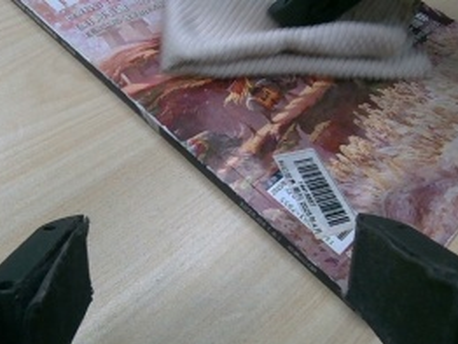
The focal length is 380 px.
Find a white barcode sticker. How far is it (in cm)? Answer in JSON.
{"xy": [326, 208], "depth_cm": 14.6}
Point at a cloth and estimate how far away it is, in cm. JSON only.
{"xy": [224, 41], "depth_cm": 17.7}
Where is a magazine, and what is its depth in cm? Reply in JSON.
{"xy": [322, 149], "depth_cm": 16.2}
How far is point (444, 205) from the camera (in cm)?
15.2
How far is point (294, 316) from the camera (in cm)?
13.0
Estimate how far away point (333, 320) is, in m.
0.13
